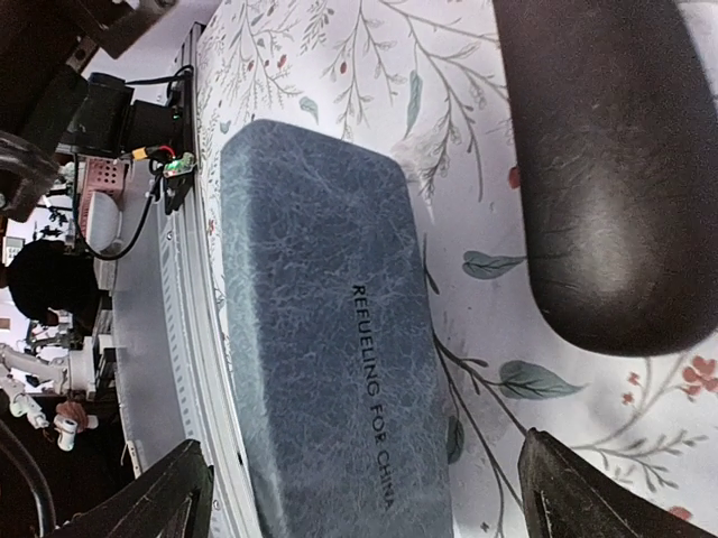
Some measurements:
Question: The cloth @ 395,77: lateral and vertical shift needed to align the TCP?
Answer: 1.6 centimetres right, 9.8 centimetres up.

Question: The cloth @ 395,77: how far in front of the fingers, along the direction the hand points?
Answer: About 13.5 centimetres.

